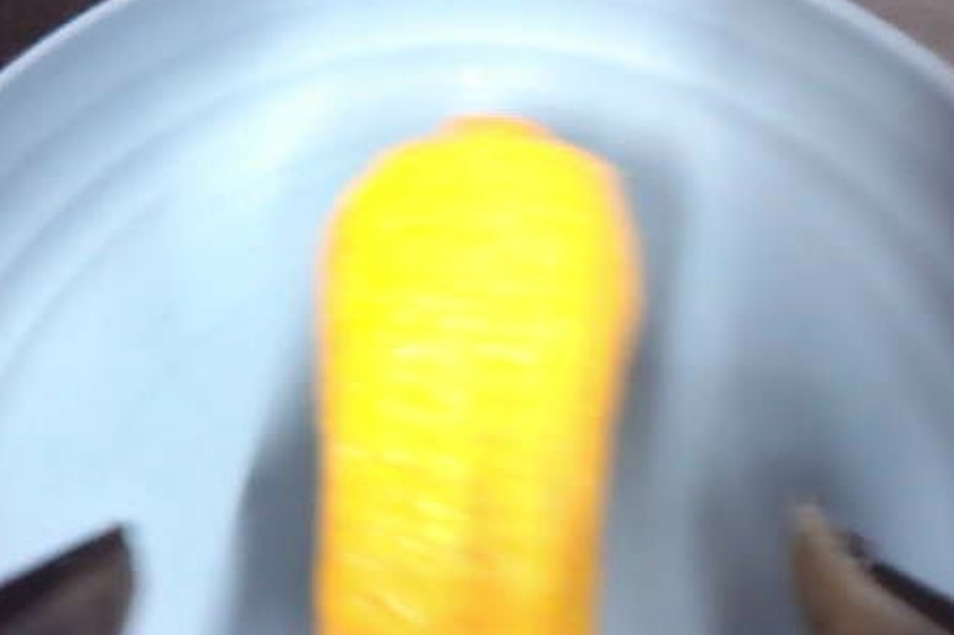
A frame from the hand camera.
If I poke the plate at (52, 345) on its left side, will it slide toward the centre of the photo?
yes

If the plate at (52, 345) were knocked straight sideways toward the closer of the photo's left and right edges, which edge would it head for, left or right?
left

